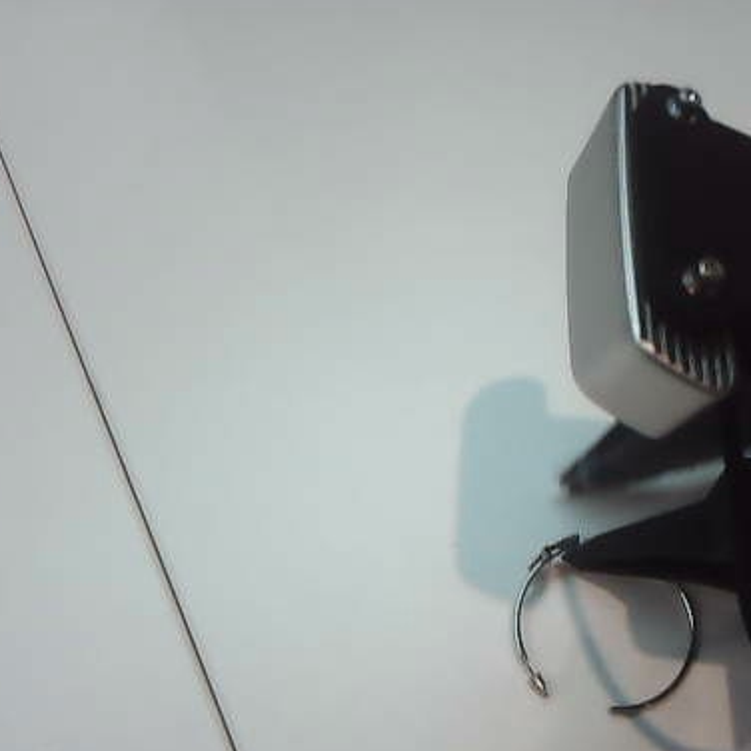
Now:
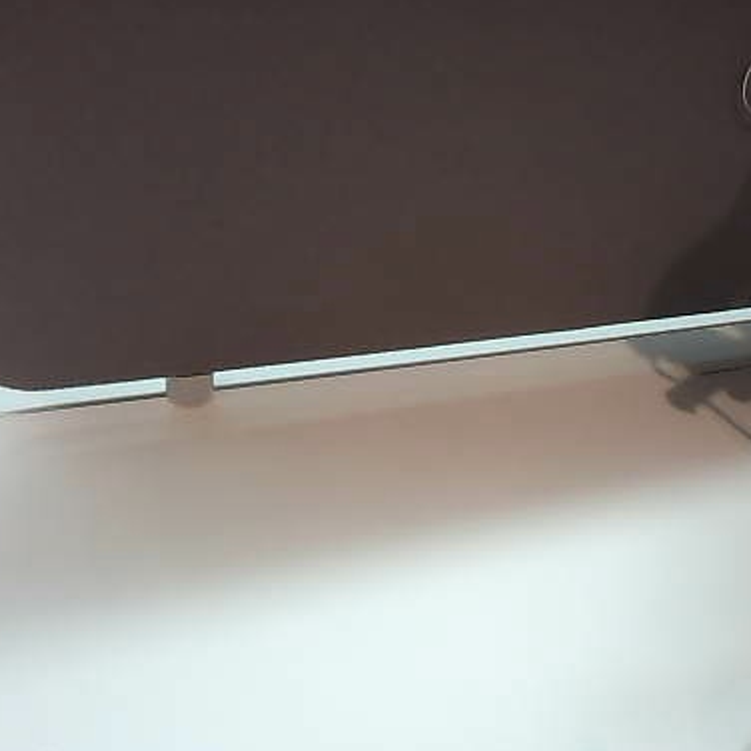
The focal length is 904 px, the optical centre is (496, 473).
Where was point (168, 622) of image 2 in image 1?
out of view
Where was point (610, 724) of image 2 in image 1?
out of view
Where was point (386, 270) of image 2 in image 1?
out of view
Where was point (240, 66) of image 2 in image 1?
out of view
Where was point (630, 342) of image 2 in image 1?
out of view
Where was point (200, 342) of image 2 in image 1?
out of view
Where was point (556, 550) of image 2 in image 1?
out of view
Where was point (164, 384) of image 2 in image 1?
out of view
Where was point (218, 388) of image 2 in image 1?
out of view
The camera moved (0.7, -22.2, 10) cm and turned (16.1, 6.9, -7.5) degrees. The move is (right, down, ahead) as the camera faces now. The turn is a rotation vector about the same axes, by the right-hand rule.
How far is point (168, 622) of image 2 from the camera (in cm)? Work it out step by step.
Same point in image 1: out of view, so can't triangulate
Depth ≈ 38.7 cm
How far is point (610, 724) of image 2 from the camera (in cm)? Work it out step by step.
Same point in image 1: out of view, so can't triangulate
Depth ≈ 40.0 cm
